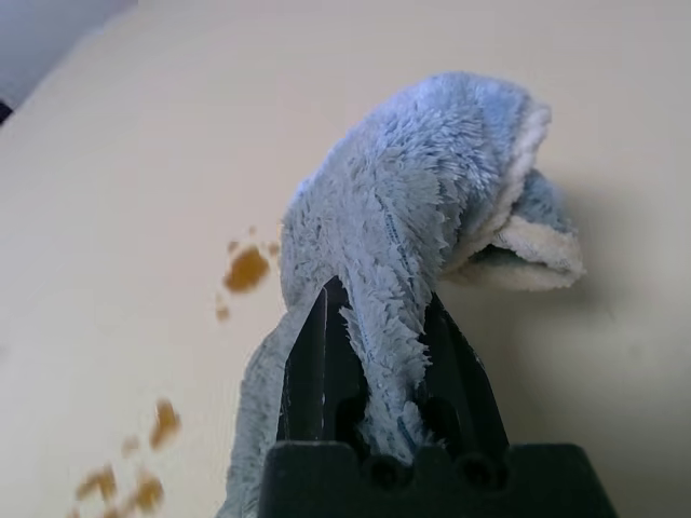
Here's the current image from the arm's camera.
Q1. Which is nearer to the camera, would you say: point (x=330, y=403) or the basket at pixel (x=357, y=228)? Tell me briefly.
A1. I don't see any basket in this image.

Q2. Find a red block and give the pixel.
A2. I can't find the red block in this picture.

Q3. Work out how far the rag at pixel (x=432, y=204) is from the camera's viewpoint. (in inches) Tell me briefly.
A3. Roughly 4.0 inches.

